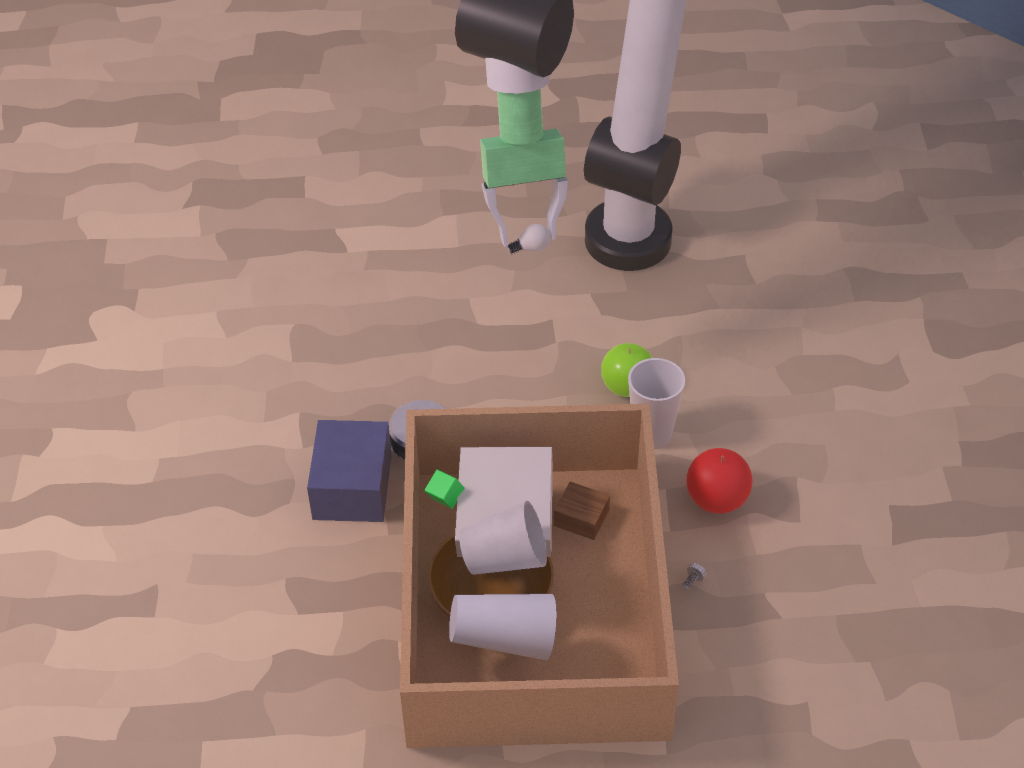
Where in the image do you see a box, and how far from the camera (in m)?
(504, 485), 2.017 m

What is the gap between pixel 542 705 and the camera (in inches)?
71.87

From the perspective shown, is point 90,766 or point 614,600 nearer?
point 90,766

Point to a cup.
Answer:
[659,393]

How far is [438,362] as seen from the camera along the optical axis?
2276 mm

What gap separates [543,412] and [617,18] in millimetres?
979

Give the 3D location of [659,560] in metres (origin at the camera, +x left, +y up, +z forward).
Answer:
(-0.168, -0.201, 1.909)

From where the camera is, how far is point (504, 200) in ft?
8.169

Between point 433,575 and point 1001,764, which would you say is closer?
point 1001,764

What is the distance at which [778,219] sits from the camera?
96.72 inches

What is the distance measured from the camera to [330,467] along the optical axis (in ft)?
6.798

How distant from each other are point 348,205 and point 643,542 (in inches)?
29.22

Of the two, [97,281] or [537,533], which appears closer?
[537,533]

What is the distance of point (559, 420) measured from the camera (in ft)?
6.789

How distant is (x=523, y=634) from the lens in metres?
1.869

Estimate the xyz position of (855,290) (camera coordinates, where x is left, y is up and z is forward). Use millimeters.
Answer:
(-484, 132, 2358)

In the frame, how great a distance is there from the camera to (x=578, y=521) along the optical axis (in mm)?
2058

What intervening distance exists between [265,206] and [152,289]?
0.224 m

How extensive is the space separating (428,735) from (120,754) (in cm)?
35.0
